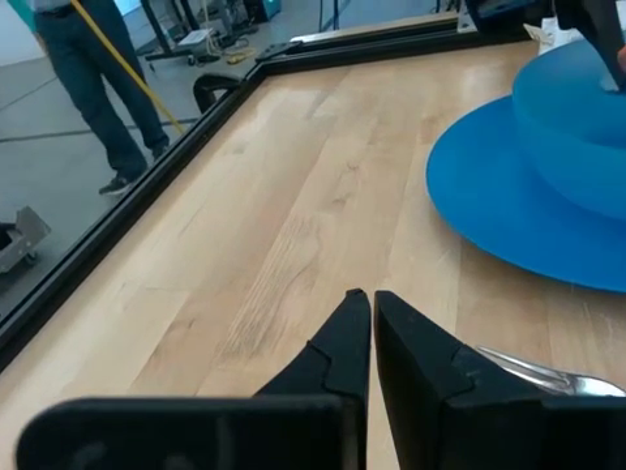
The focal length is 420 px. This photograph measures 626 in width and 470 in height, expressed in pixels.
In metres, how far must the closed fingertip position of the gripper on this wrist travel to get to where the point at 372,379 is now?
0.125

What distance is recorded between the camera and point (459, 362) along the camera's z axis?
0.066 metres

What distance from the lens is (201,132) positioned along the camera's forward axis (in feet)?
1.696

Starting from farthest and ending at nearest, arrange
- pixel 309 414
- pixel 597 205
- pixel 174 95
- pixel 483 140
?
pixel 174 95 > pixel 483 140 > pixel 597 205 > pixel 309 414

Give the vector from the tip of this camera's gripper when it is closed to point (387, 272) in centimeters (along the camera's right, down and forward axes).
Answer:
(3.4, 0.5, 17.1)

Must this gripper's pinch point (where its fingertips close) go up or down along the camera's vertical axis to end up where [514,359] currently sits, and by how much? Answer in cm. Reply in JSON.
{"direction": "down", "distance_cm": 4.3}

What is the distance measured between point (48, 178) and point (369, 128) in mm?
2939

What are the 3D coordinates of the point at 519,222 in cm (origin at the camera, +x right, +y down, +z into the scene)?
(13.5, -0.8, 26.8)

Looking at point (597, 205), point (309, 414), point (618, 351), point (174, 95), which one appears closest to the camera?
point (309, 414)

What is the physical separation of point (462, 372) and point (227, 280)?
0.270 meters

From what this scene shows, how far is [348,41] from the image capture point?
2.060ft

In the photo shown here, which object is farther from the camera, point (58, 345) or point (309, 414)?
point (58, 345)

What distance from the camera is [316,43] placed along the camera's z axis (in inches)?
25.61

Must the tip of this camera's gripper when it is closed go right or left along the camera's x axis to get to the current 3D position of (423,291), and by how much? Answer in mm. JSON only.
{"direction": "right", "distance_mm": 53}

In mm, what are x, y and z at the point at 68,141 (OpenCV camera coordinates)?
(-1801, -689, 3202)

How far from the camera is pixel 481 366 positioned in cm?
6.5

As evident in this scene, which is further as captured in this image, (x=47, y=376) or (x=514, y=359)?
(x=47, y=376)

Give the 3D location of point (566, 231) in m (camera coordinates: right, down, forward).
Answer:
(0.156, -0.002, 0.251)

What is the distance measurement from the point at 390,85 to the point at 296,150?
0.157 m

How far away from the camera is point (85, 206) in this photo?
2.348 m

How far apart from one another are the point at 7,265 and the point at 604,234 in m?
2.382

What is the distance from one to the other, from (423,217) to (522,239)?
7.7cm

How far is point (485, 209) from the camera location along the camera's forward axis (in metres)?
0.282

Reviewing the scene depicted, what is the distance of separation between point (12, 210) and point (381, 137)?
2.830 m

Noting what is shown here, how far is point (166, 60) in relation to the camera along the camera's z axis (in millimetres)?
4261

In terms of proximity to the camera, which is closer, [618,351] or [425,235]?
[618,351]

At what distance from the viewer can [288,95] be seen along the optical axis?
1.847 ft
